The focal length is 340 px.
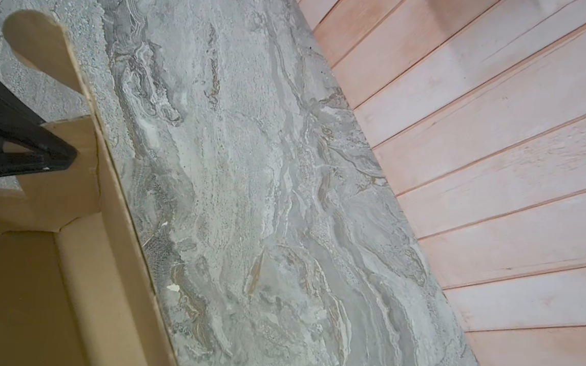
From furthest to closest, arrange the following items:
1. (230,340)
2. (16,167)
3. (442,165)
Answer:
(442,165)
(230,340)
(16,167)

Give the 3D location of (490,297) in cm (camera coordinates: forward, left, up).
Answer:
(52.4, -26.0, -15.0)

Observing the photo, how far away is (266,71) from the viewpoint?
498mm

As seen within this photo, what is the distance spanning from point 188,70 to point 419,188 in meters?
0.36

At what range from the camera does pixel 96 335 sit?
255 millimetres

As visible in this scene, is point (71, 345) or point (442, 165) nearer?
point (71, 345)

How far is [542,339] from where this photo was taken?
0.50m

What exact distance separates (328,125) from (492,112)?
19.1cm

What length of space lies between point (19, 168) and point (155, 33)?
30.5 cm

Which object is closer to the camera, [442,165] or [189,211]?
[189,211]

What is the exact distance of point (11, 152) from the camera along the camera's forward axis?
0.507ft

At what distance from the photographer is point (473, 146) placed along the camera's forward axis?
49.7cm

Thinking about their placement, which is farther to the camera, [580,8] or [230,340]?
[580,8]

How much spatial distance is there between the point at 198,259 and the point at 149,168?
10.4 cm

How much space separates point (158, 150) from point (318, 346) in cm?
27.6

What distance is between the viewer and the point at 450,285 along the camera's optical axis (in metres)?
0.55

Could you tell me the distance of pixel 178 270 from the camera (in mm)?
327

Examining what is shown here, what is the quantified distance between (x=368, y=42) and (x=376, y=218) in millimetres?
237

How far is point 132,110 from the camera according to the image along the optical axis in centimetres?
35.8

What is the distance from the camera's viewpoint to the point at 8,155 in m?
0.15

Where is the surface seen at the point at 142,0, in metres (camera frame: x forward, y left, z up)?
(0.417, 0.188, 0.211)

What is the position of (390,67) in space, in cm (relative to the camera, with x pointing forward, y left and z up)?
(53.6, -12.6, 14.8)

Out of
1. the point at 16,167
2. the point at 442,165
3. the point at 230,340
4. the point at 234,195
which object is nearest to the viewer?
the point at 16,167
